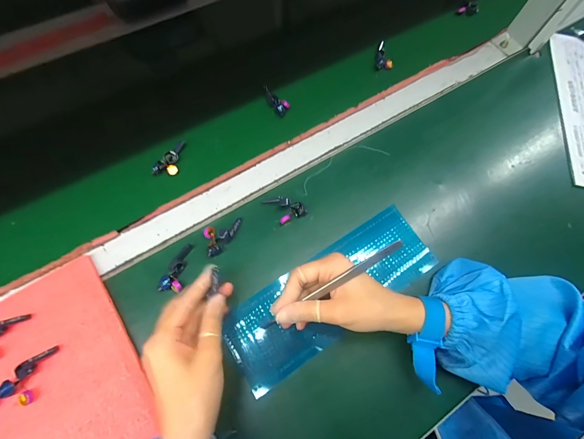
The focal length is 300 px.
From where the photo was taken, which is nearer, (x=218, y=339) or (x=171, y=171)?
(x=218, y=339)

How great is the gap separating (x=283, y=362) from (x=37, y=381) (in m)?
0.227

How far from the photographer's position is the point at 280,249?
1.139 ft

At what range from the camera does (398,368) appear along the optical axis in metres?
0.309

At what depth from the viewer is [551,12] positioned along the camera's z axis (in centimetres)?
42.1

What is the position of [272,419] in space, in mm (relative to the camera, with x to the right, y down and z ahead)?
(-19, 190, 283)

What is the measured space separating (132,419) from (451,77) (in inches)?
22.70

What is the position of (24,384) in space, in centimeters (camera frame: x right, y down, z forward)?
(-24.2, 14.9, 27.0)

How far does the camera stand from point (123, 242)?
0.334m

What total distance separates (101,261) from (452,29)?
653 mm

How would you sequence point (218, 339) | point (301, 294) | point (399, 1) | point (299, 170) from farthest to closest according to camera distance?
point (399, 1)
point (299, 170)
point (301, 294)
point (218, 339)

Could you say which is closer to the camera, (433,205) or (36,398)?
(36,398)

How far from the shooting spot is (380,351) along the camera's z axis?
0.304 m

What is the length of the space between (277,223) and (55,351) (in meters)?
0.251

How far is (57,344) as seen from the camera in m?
0.285

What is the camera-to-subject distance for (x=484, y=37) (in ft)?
1.621

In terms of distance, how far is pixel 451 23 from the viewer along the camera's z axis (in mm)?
522

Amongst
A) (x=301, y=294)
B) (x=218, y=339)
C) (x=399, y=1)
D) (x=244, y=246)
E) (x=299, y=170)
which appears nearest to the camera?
(x=218, y=339)

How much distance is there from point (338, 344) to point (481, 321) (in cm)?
13.3

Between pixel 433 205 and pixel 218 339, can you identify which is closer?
pixel 218 339

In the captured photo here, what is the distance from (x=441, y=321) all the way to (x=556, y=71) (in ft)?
1.487

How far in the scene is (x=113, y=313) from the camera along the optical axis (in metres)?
0.300

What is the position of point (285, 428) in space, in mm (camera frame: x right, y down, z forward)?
(-6, 198, 282)
